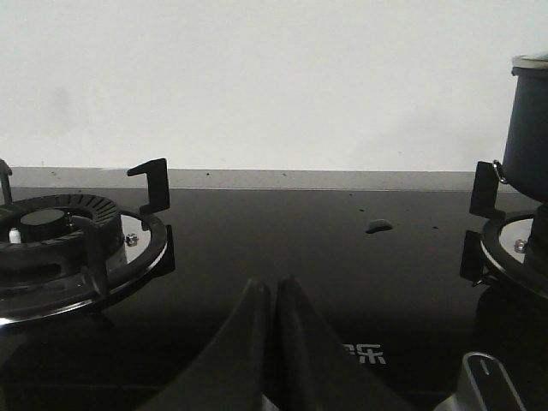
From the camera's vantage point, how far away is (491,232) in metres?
0.36

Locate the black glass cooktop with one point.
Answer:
(282, 232)

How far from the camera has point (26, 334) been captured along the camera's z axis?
0.849ft

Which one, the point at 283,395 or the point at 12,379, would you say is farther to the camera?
the point at 12,379

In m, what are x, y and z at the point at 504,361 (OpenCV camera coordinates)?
(0.126, 0.095, 0.233)

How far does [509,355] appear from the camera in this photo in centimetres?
23.8

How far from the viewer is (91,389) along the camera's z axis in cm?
21.8

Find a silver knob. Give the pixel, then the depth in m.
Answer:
(488,384), 0.157 m

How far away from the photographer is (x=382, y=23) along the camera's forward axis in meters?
0.51

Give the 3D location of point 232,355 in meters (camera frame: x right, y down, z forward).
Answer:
(-0.007, 0.030, 0.075)

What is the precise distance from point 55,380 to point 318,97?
0.42m

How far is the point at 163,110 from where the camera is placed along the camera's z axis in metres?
0.55

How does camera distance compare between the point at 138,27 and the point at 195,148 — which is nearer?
the point at 138,27

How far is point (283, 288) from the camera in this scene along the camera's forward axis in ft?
0.34

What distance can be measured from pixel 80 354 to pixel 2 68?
0.45 meters

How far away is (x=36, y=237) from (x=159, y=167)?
0.12 m

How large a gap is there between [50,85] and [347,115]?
15.07 inches

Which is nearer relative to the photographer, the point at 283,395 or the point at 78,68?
the point at 283,395

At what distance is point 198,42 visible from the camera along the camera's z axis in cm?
52.3
